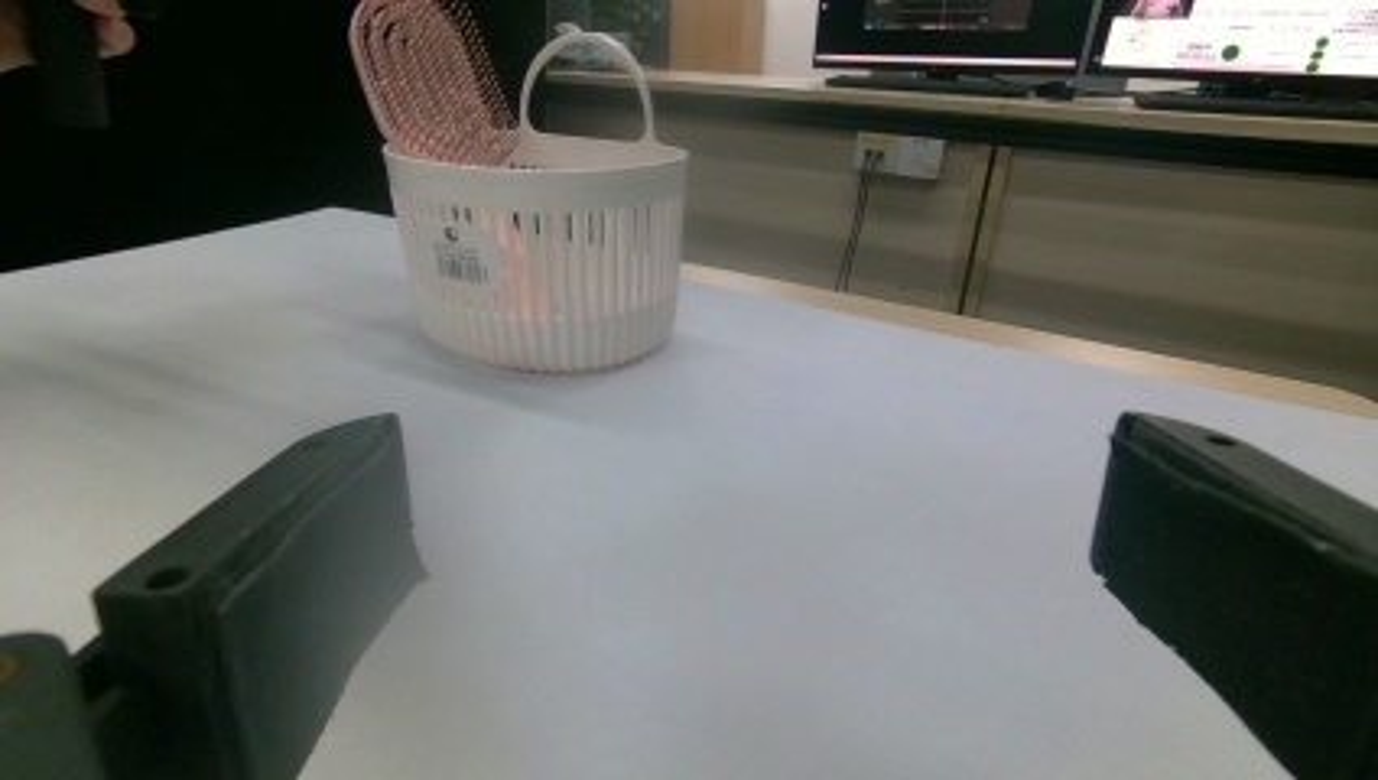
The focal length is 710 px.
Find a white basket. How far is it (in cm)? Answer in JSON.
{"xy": [537, 235], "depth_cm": 31.8}
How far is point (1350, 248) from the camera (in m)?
1.175
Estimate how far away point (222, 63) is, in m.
1.092
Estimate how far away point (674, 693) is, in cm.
18.6
